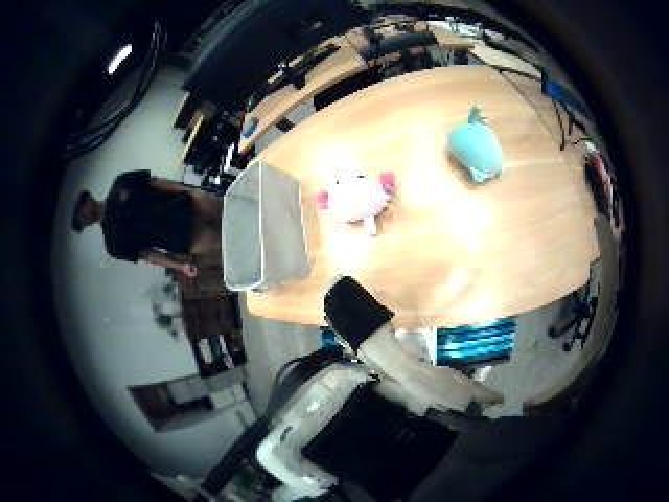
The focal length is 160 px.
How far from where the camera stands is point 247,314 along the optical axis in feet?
6.408

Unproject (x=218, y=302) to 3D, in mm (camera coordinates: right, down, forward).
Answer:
(-1584, 768, 1827)

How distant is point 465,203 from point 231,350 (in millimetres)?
3004

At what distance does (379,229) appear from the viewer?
0.357 m

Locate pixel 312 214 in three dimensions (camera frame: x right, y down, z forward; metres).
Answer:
(-0.059, -0.098, 0.464)

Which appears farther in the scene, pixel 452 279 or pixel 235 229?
pixel 235 229

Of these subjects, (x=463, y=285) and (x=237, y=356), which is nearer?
(x=463, y=285)

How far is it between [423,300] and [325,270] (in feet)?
0.835

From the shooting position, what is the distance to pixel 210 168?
2041 millimetres

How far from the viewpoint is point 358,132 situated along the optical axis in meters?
0.399

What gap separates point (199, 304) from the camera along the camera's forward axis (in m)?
1.595

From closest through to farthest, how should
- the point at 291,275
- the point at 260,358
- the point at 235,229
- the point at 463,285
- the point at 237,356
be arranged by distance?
the point at 463,285 → the point at 291,275 → the point at 235,229 → the point at 260,358 → the point at 237,356

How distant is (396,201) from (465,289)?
0.242 meters

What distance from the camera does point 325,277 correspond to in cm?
42.7

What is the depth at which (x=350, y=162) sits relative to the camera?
16.05 inches

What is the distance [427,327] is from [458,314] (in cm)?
7.2

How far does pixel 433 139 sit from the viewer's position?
0.289 meters

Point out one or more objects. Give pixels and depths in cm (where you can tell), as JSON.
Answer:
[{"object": "teal plush toy", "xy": [475, 147]}, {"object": "wooden table", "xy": [448, 241], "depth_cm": 27.6}, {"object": "grey container", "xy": [262, 226], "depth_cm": 33.9}]
